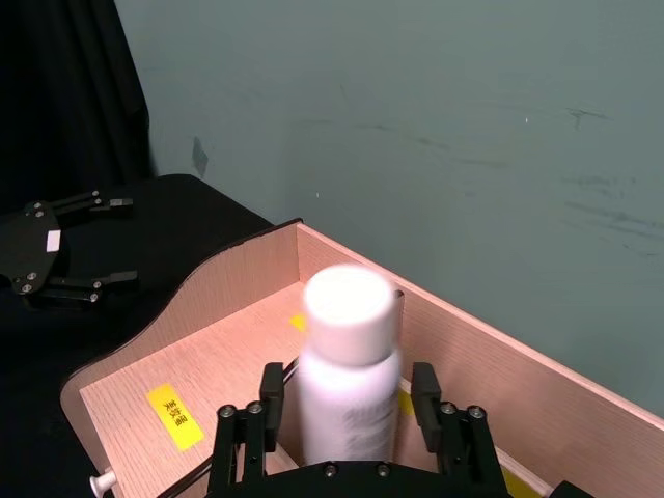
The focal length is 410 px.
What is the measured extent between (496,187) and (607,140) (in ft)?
0.272

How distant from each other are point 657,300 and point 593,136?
0.376 ft

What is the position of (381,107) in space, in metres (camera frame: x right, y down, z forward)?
(0.049, -0.133, 0.383)

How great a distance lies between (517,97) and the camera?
28.6 centimetres

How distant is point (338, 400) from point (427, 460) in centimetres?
7.2

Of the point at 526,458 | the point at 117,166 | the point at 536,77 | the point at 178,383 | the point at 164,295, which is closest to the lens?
the point at 526,458

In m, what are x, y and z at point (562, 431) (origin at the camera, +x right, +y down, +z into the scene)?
(0.113, 0.088, 0.195)

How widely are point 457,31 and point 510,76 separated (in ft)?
0.181

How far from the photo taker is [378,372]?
0.159 meters

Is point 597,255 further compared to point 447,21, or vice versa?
point 447,21

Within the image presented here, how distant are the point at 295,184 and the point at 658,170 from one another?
1.258ft

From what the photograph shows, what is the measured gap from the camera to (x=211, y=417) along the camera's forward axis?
0.757ft

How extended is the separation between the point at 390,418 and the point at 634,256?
0.704 ft

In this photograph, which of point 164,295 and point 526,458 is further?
point 164,295

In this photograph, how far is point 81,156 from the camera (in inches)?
33.60

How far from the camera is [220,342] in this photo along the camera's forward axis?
28.1 centimetres

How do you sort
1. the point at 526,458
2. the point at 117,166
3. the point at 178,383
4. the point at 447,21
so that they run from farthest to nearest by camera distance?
the point at 117,166, the point at 447,21, the point at 178,383, the point at 526,458

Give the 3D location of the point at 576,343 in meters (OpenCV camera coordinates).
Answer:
(0.193, 0.074, 0.316)

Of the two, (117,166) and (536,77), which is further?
(117,166)

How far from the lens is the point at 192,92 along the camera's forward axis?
674mm

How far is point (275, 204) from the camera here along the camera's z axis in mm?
594

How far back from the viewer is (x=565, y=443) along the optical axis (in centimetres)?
19.6

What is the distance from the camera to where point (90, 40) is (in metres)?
0.767
